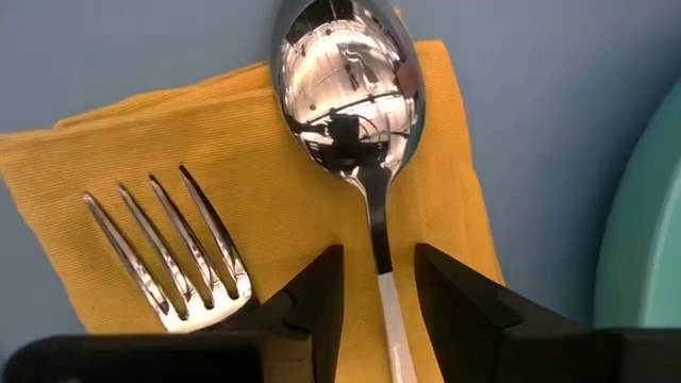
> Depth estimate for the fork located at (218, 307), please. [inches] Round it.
The depth is 4 inches.
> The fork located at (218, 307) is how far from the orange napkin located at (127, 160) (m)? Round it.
About 0.05 metres apart.
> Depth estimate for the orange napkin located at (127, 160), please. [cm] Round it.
Somewhere near 9 centimetres.
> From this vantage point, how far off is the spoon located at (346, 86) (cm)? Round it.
About 9 centimetres from the camera.
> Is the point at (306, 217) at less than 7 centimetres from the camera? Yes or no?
No
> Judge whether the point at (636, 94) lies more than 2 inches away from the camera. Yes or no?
Yes
